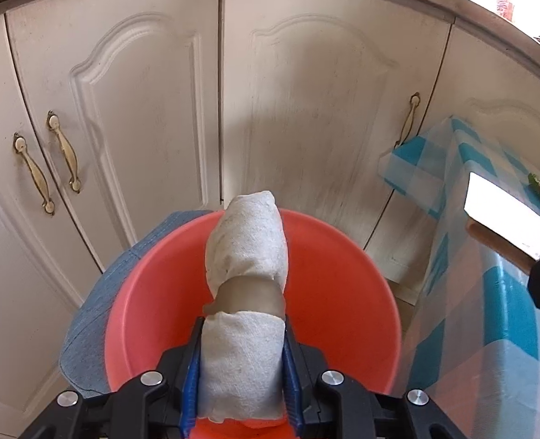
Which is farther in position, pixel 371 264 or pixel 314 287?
pixel 314 287

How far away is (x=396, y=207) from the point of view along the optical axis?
587mm

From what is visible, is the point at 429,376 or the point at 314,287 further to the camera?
the point at 314,287

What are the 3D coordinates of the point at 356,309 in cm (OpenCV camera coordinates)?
(8.1, 8.1, 24.6)

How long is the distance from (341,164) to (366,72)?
209 millimetres

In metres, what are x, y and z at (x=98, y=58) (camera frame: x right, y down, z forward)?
(-0.220, -0.227, 0.287)

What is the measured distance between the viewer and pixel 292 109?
55.4 cm

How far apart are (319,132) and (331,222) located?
0.778 ft

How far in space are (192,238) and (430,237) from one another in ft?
1.827

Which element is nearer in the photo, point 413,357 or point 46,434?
point 46,434

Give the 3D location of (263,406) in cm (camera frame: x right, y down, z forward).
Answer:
(-0.1, 5.9, 7.7)

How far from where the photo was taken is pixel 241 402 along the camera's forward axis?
0.074m

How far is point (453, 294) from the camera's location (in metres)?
0.190

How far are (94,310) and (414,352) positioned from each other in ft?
0.969

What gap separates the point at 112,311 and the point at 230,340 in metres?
0.129

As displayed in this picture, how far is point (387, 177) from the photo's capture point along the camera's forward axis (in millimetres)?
528

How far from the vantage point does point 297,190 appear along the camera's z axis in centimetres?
68.5

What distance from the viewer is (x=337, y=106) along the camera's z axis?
509 millimetres

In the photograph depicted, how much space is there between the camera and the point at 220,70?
1.837ft

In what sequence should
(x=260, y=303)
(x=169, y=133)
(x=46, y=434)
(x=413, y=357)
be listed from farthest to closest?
(x=169, y=133), (x=413, y=357), (x=260, y=303), (x=46, y=434)

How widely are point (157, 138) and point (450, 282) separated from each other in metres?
0.491

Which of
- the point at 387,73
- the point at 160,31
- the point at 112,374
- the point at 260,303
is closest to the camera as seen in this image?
the point at 260,303

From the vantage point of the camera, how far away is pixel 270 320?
0.303ft
